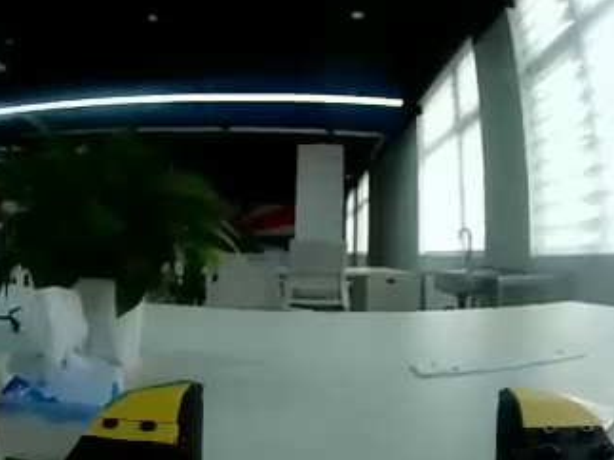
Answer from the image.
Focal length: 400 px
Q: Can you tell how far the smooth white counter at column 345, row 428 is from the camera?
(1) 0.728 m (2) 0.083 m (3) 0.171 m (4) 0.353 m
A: (4) 0.353 m
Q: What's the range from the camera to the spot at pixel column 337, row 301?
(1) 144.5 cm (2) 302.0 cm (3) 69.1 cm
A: (2) 302.0 cm
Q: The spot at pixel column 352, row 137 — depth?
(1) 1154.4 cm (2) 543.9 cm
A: (2) 543.9 cm
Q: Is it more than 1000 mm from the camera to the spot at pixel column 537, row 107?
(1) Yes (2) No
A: (1) Yes
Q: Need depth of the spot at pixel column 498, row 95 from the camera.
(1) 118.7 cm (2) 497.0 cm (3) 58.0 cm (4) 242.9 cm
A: (4) 242.9 cm
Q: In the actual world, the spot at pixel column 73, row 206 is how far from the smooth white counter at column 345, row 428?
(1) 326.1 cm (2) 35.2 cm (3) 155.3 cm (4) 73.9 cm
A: (2) 35.2 cm
